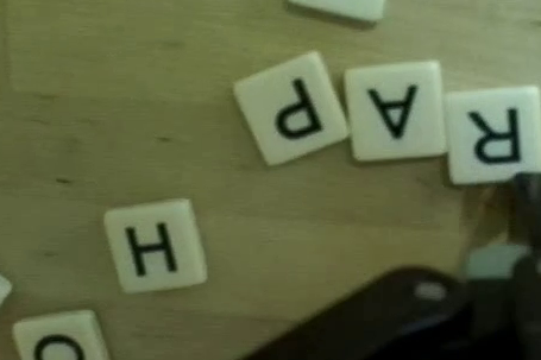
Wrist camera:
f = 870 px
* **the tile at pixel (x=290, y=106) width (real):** 1.9 centimeters
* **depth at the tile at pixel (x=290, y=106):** 17.3 centimeters
